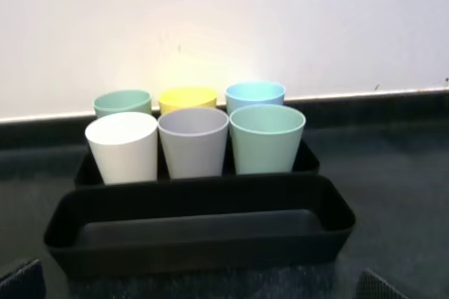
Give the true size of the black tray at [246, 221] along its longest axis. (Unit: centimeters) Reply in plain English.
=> Around 26.4 centimetres, longest side.
